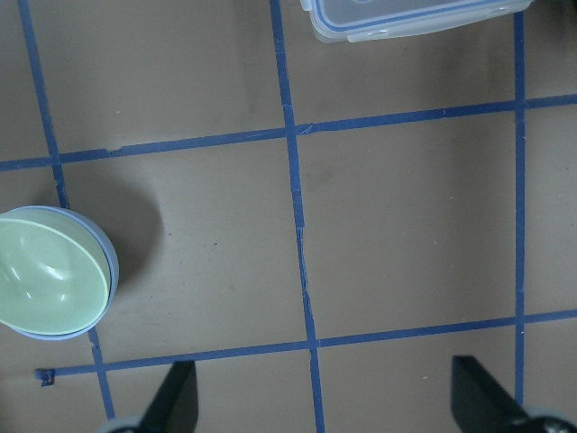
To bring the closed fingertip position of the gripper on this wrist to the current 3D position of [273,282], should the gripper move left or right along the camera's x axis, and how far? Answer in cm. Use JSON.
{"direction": "left", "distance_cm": 3.0}

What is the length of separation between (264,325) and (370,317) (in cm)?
12.0

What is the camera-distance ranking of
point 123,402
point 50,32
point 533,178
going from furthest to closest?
point 123,402, point 533,178, point 50,32

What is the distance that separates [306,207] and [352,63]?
0.153 m

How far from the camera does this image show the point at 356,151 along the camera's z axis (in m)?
0.435

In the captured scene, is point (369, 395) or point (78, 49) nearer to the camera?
point (78, 49)

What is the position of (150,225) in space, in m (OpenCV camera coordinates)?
(-0.150, 0.009, 0.449)

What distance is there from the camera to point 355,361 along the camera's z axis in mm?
483

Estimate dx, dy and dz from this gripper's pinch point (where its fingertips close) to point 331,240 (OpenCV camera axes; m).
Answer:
(0.032, -0.032, 0.293)

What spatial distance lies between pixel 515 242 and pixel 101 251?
1.400ft

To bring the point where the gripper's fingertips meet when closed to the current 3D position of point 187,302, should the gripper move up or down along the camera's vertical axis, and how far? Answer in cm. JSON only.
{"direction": "down", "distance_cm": 3.8}

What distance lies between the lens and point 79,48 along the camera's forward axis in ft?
1.356

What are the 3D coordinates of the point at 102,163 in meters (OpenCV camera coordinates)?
(-0.196, -0.055, 0.436)

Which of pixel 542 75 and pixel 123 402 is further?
pixel 123 402

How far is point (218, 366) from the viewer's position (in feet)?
1.581

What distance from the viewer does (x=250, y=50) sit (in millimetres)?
416

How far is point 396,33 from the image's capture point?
1.156 ft

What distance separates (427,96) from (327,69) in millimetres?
105

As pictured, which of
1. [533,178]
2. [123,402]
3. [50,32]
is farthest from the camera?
[123,402]

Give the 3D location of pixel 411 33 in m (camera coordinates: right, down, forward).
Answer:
(0.104, -0.157, 0.360)

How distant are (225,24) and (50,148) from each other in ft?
0.720

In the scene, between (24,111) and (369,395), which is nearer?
(24,111)

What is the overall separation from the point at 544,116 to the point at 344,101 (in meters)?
0.207

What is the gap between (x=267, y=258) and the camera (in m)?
0.457

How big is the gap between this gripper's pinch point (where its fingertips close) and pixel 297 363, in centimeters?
34.0

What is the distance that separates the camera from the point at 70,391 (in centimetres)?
48.6

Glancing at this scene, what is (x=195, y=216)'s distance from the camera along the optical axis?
448 mm
